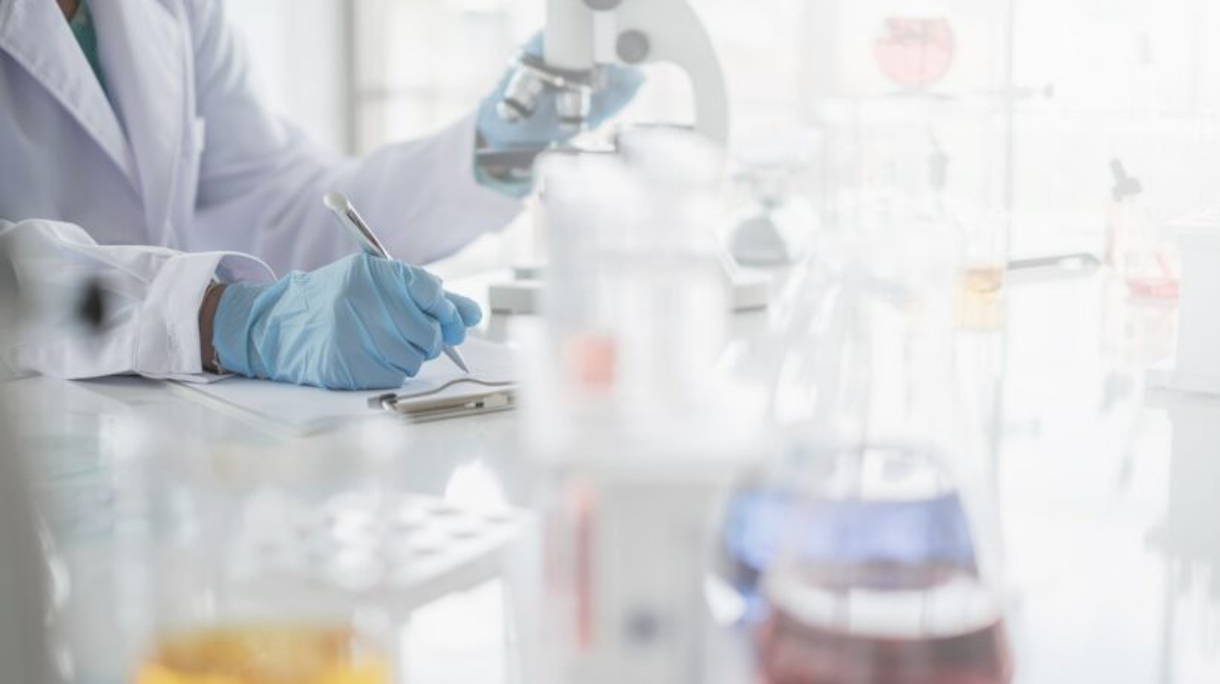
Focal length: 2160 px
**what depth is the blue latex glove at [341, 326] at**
approx. 134 centimetres

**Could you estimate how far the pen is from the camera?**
approx. 139 centimetres

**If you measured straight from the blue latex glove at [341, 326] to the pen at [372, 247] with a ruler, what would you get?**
approx. 7 centimetres

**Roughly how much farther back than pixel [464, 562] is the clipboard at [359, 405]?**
approx. 28 centimetres

